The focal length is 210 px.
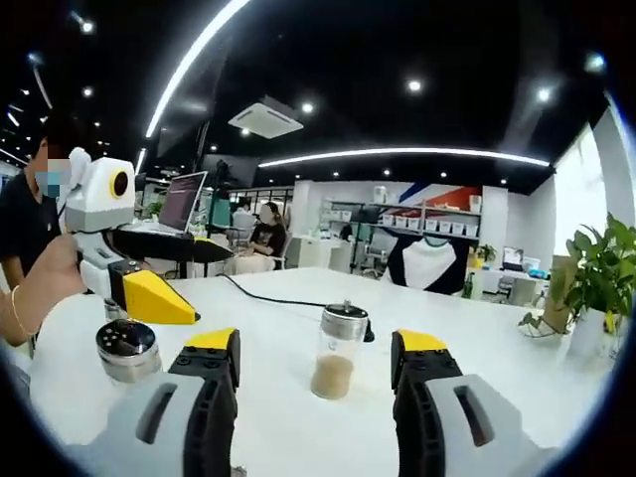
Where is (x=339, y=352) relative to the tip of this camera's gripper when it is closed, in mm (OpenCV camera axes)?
(16, 76, 87)

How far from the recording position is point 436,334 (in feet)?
1.34

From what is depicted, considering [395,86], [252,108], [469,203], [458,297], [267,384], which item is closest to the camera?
[267,384]

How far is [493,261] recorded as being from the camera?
2.10 m

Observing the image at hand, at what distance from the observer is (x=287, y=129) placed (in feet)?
10.31

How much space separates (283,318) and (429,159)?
4.96 meters

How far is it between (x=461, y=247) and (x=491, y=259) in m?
2.12

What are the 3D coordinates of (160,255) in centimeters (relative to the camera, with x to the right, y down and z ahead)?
(-15.9, 1.8, 17.2)

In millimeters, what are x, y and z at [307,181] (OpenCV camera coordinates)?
(-236, -1684, 6028)

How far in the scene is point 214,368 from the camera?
0.06 m

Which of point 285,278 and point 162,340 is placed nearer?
point 162,340

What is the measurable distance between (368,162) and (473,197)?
9.213 ft

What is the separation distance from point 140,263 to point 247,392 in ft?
0.66

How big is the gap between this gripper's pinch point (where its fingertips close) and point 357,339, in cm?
11.1

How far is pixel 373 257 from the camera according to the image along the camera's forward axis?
15.225 feet

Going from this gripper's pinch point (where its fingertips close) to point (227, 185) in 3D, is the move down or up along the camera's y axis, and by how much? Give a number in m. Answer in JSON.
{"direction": "up", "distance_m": 0.576}

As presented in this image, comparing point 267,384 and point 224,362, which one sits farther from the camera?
point 267,384

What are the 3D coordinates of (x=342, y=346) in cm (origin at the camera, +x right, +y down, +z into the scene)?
(3.0, 12.2, 21.3)

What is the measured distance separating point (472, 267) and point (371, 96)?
2719 mm

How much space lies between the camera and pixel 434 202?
4.49 meters

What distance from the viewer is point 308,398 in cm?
21.0

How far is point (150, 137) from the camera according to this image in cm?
335.8

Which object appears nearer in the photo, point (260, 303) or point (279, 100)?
point (260, 303)

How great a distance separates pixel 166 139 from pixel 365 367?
1093 millimetres

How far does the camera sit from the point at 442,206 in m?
4.30

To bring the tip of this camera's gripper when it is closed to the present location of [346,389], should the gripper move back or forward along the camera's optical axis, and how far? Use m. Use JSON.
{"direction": "forward", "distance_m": 0.093}

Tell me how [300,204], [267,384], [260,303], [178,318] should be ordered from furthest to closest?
1. [300,204]
2. [260,303]
3. [267,384]
4. [178,318]
